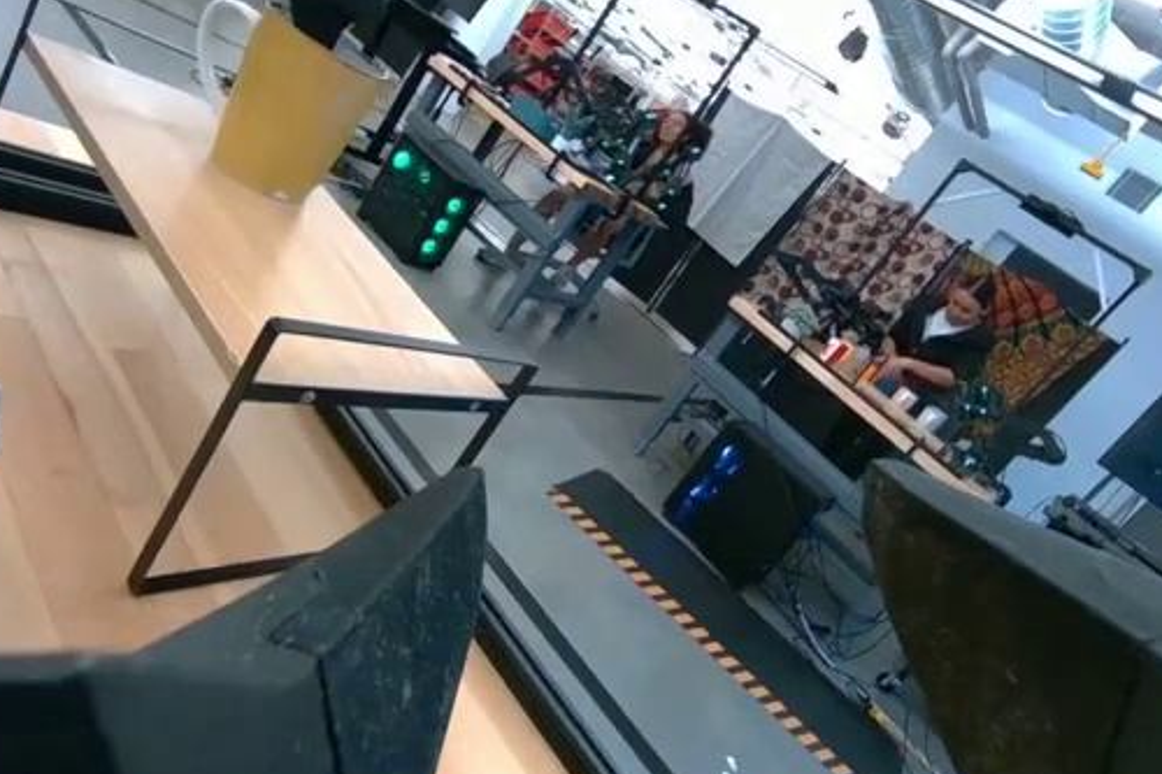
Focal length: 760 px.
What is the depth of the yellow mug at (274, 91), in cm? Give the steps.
Real size ≈ 11.4 cm
Edge pixels: (233, 175), (302, 35)
Size in the image = √((302 − 233)² + (175 − 35)²) = 156 px
Depth = focal length × real size / size in the image = 760 × 11.4 / 156 = 55.5 cm
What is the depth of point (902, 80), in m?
4.791
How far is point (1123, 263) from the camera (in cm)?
388.4
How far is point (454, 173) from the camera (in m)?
3.576
